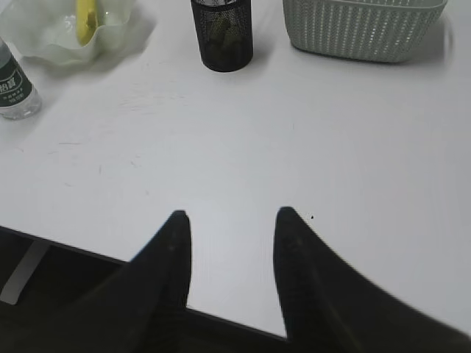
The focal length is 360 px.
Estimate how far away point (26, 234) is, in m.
0.377
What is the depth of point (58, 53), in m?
0.491
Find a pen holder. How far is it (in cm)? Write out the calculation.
Position in the image: (221, 33)
Edge pixels: (197, 37), (251, 33)
Size in pixels = sqrt((251 - 197)^2 + (37 - 33)^2) = 54 px
Actual size: about 7.2 cm
Distance from the camera = focal length * actual size / size in pixels = 360 * 7.2 / 54 = 48.0 cm
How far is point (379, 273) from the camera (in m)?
0.322
